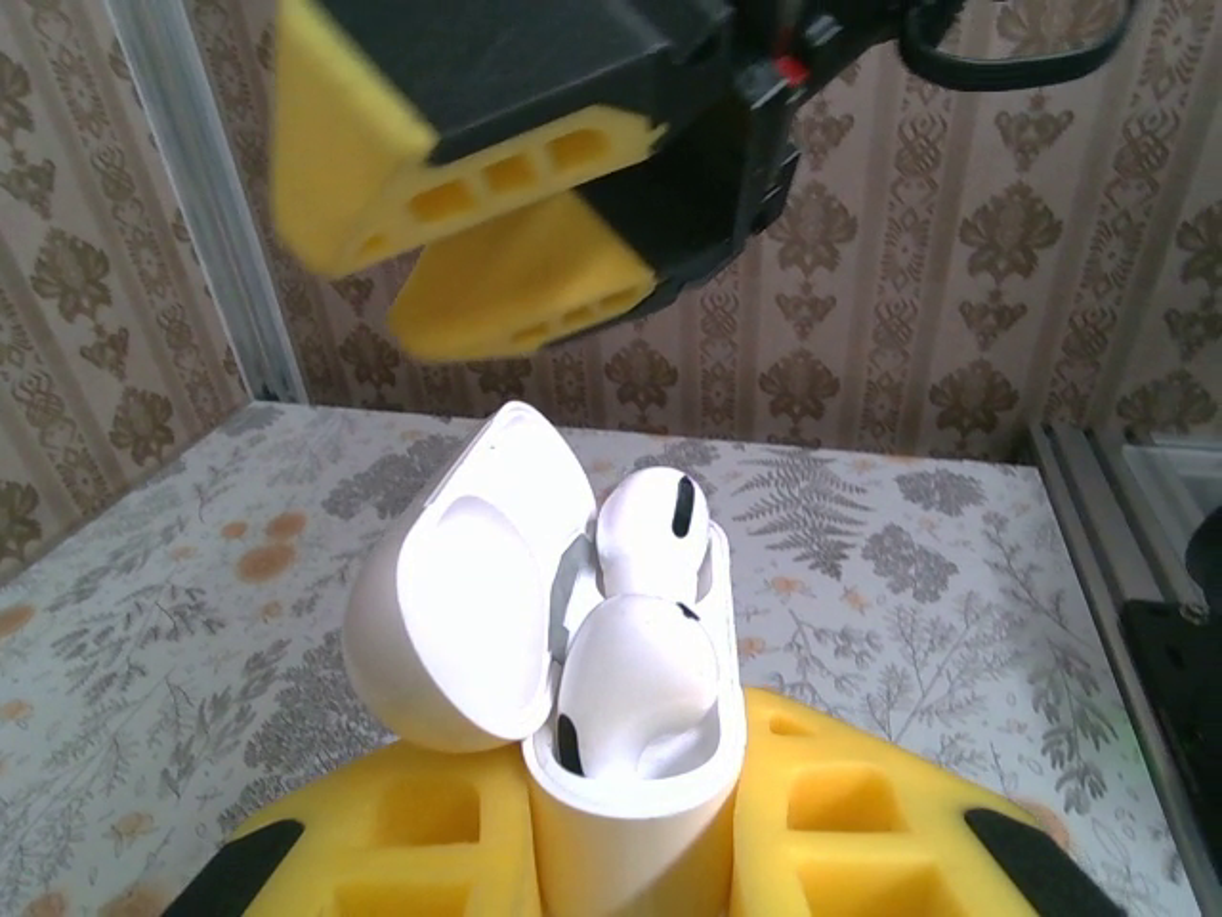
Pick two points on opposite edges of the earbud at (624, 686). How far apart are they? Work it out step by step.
Actual span: about 1.4 cm
Edge pixels: (562, 679), (714, 698)
Span in pixels = sqrt((714 - 562)^2 + (698 - 679)^2) = 153 px
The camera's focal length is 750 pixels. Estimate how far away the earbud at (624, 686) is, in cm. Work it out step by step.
Distance = focal length * actual span / span in pixels = 750 * 1.4 / 153 = 6.9 cm
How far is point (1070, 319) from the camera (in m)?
0.56
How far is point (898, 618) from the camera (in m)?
0.44
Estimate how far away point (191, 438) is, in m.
0.71
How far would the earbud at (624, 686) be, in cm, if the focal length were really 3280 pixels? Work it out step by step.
Distance = focal length * actual span / span in pixels = 3280 * 1.4 / 153 = 30.0 cm
